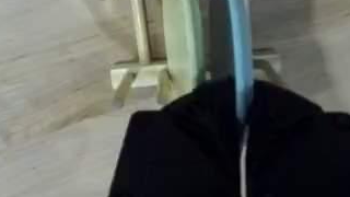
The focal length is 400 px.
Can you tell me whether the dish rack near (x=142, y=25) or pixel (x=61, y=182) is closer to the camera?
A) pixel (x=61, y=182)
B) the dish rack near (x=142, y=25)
B
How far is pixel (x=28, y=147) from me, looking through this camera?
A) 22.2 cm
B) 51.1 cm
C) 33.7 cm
C
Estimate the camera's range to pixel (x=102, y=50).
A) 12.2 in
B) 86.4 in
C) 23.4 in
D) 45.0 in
A
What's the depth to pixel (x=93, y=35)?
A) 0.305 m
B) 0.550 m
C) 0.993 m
A
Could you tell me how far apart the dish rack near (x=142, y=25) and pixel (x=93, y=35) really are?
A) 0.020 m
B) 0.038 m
B
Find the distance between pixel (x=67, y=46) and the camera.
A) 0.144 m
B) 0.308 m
B
